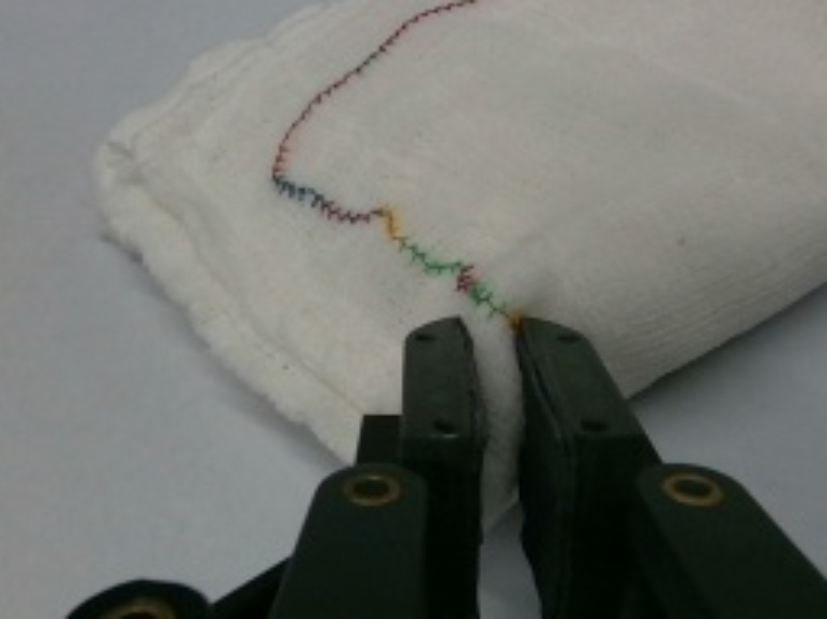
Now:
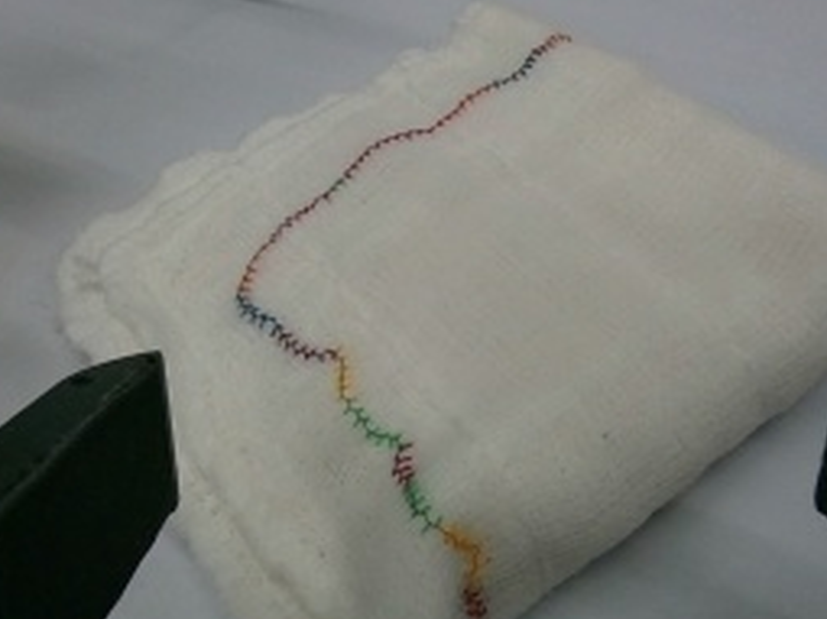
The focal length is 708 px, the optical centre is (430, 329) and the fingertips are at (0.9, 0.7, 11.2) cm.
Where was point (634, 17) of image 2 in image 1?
out of view
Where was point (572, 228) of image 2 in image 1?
[646, 77]
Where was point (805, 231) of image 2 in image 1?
out of view
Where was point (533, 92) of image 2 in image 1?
out of view
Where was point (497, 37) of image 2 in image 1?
out of view
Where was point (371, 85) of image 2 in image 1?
out of view
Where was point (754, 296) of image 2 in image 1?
out of view
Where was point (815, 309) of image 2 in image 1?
out of view
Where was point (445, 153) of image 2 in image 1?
[490, 19]
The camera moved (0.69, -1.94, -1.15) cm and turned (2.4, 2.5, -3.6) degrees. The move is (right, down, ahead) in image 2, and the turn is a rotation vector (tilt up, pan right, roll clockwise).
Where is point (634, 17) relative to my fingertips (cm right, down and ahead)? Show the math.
Match in image 1: out of view, so can't triangulate
Estimated depth: about 21.4 cm
Right of the camera = (x - centre x) * depth / focal length = (634 - 430) * 21.4 / 708 = 6.2 cm
Down from the camera = (y - centre y) * depth / focal length = (17 - 329) * 21.4 / 708 = -9.4 cm
Offset = (right, down, depth) - fingertips = (6.2, -9.4, 21.4) - (0.9, 0.7, 11.2) = (5.3, -10.1, 10.2) cm
Between the fingers? no
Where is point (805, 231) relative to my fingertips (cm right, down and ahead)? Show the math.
Match in image 1: out of view, so can't triangulate
Estimated depth: about 13.3 cm
Right of the camera = (x - centre x) * depth / focal length = (805 - 430) * 13.3 / 708 = 7.0 cm
Down from the camera = (y - centre y) * depth / focal length = (231 - 329) * 13.3 / 708 = -1.8 cm
Offset = (right, down, depth) - fingertips = (7.0, -1.8, 13.3) - (0.9, 0.7, 11.2) = (6.1, -2.5, 2.1) cm
Between the fingers? no
